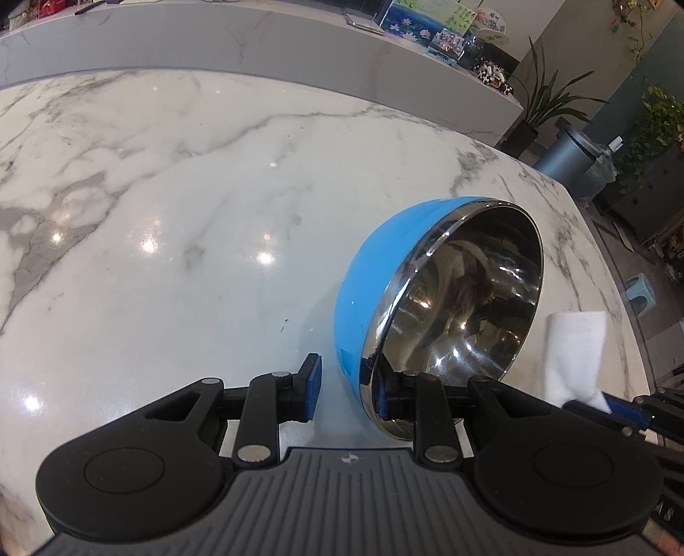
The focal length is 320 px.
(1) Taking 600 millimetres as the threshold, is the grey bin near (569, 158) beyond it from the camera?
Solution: Yes.
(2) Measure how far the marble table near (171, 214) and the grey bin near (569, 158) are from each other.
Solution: 1850 millimetres.
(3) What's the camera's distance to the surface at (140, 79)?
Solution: 259 millimetres.
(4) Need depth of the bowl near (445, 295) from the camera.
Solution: 168 millimetres.
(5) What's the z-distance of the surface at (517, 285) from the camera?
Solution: 160 millimetres.
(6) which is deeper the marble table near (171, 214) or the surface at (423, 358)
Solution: The marble table near (171, 214).
